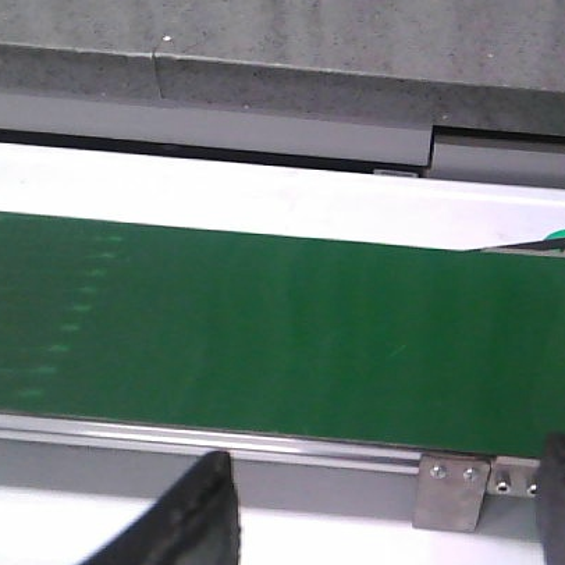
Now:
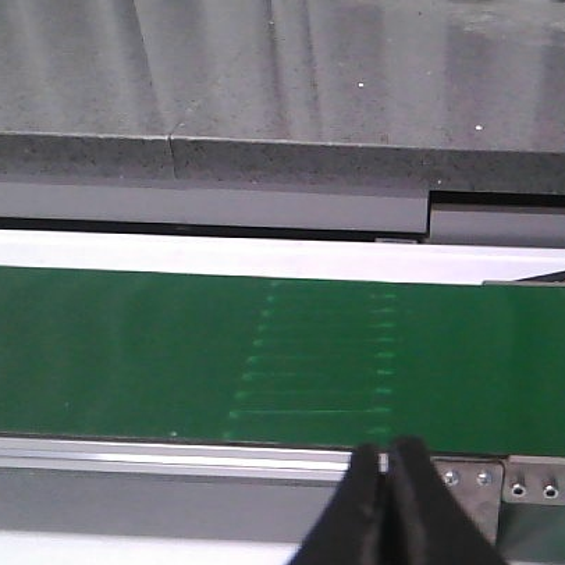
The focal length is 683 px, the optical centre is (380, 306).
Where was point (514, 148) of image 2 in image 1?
[527, 84]
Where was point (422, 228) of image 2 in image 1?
[423, 161]
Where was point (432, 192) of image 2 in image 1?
[435, 127]
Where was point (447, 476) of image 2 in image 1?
[434, 470]
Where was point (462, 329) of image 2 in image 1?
[458, 304]
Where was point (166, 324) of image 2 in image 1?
[152, 287]
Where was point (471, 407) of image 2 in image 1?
[461, 397]
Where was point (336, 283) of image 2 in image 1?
[329, 243]
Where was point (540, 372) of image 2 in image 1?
[534, 359]
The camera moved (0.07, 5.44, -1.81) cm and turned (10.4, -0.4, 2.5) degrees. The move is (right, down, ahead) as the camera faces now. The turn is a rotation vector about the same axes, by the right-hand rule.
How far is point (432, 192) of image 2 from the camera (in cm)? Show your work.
Match in image 1: (435, 127)
Lens distortion: small
Corrected for the turn = (435, 127) rotated by (-10.4, 0.4, -2.5) degrees = (433, 252)
Parallax in y = 252 - 192 = 60 px
Pixels from centre = 252 - 306 = -54 px
Depth = (focal length × move down - pixels from centre × move ahead) / parallax = (683 × 5.44 - (-54) × (-1.81)) / 60 = (3715.52 - 97.74) / 60 = 3617.78 / 60 = 60.3 cm
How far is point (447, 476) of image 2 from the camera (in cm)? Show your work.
Match in image 1: (434, 470)
Lens distortion: small
Corrected for the turn = (434, 470) rotated by (-10.4, 0.4, -2.5) degrees = (453, 606)
Parallax in y = 606 - 476 = 130 px
Pixels from centre = 606 - 306 = 300 px
Depth = (focal length × move down - pixels from centre × move ahead) / parallax = (683 × 5.44 - 300 × (-1.81)) / 130 = (3715.52 - (-543)) / 130 = 4258.52 / 130 = 32.8 cm
